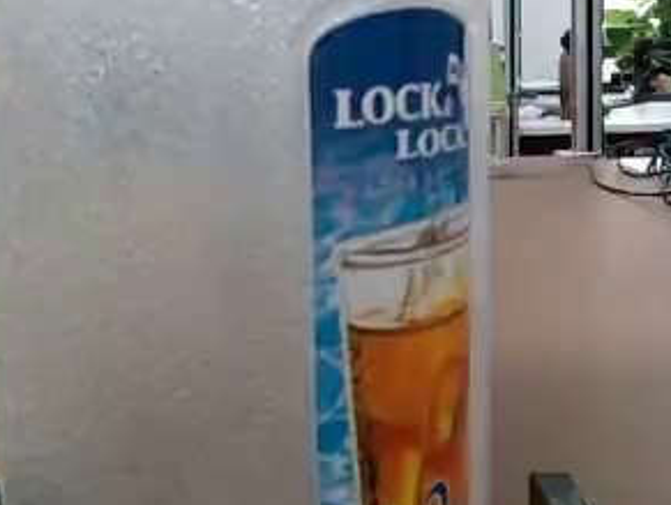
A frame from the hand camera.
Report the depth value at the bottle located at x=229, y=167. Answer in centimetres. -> 12.0
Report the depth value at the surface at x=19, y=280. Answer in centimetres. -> 13.1
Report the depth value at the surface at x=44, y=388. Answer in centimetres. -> 13.3
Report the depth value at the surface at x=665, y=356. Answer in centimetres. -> 50.0
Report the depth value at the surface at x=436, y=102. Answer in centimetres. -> 13.1
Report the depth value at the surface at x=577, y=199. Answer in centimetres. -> 100.4
